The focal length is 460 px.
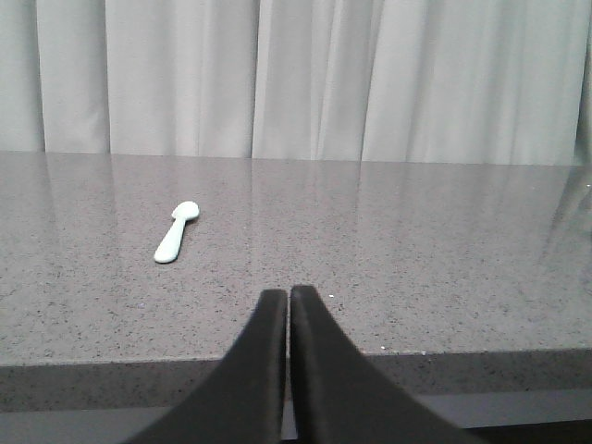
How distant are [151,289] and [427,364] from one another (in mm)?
234

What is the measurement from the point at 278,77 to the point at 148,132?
0.906 ft

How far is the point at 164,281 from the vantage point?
416 millimetres

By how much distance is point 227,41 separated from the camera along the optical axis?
0.857m

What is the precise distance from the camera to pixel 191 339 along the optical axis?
33.7cm

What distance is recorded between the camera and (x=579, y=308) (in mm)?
411

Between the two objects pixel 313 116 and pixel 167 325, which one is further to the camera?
pixel 313 116

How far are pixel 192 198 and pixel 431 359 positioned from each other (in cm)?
41.8

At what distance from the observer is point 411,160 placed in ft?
3.204

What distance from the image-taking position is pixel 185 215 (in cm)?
55.7

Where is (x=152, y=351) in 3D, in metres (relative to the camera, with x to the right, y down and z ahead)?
(-0.093, 0.104, 0.323)

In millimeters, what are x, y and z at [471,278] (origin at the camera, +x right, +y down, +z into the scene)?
(182, 75, 455)

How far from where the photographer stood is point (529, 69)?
0.966m

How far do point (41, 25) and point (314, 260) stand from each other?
2.227ft

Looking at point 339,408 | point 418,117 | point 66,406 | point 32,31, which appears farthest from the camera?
point 418,117

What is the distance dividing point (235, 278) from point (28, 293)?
174 mm

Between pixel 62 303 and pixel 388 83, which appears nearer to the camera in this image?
pixel 62 303

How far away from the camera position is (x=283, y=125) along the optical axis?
0.922 m

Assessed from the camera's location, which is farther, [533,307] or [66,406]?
[533,307]

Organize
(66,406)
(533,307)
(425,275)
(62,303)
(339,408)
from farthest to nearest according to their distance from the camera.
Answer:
(425,275)
(533,307)
(62,303)
(66,406)
(339,408)

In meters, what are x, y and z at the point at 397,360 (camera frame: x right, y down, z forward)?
(0.081, 0.115, 0.336)

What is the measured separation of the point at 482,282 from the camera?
449 mm

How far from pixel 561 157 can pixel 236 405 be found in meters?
1.129
